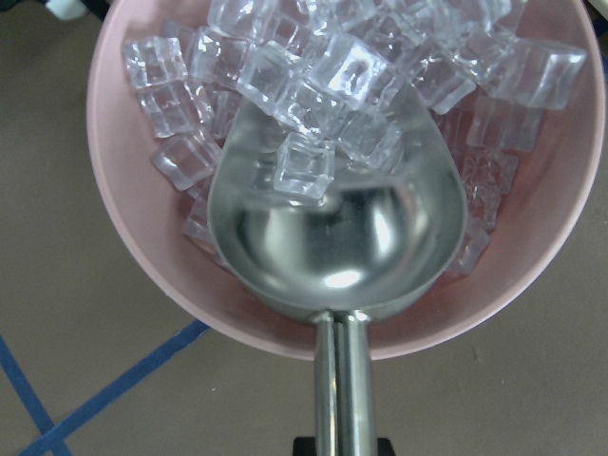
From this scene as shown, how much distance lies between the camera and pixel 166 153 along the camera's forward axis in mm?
214

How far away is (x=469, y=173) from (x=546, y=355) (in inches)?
4.79

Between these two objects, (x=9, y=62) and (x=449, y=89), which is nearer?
(x=449, y=89)

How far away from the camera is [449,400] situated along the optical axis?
0.822 feet

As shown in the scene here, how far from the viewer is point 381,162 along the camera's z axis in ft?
0.566

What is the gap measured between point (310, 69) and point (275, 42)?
1.9 centimetres

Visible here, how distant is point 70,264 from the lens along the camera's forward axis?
282mm

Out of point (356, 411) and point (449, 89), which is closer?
point (356, 411)

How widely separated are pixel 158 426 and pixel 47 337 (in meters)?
0.091

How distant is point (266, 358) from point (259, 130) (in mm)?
144

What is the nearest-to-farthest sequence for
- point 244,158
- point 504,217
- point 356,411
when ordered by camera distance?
point 356,411, point 244,158, point 504,217

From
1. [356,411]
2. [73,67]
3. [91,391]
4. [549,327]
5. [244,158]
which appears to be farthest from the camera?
[73,67]

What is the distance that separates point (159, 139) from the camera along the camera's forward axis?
0.214 m

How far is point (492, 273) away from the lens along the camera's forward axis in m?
0.181

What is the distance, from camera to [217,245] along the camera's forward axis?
16.1 centimetres

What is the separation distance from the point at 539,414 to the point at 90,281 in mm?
278

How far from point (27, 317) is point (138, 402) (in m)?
0.092

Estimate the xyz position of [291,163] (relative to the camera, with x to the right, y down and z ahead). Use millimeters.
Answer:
(-6, -25, 175)

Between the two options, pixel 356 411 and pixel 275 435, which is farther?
pixel 275 435

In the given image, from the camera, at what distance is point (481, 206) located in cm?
20.3

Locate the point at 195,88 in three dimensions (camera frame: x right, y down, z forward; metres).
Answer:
(-0.053, -0.066, 0.211)

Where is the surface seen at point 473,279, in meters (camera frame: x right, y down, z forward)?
(0.071, 0.023, 0.186)

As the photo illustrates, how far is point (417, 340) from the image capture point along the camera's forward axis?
0.165 meters
